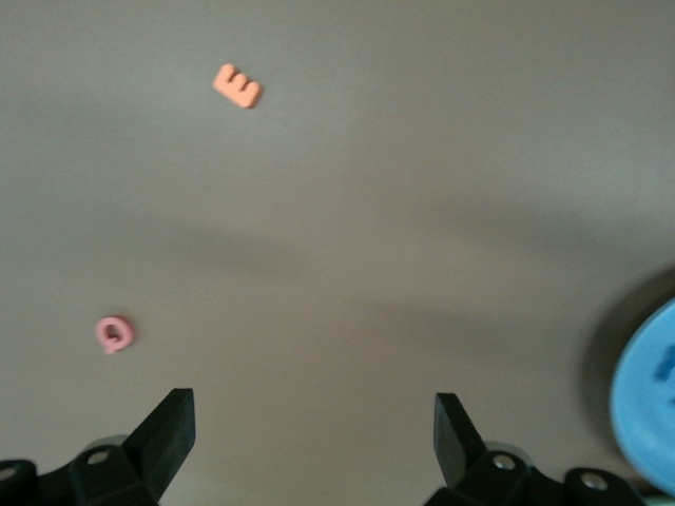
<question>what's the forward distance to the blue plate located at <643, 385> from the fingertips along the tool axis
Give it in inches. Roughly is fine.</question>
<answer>6 inches along the approach axis.</answer>
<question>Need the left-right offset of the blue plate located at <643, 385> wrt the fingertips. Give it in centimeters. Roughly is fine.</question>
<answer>Probably 25 centimeters to the right.</answer>
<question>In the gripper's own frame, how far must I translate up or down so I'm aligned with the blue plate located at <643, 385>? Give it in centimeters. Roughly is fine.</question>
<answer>You'd move 5 centimeters down.</answer>
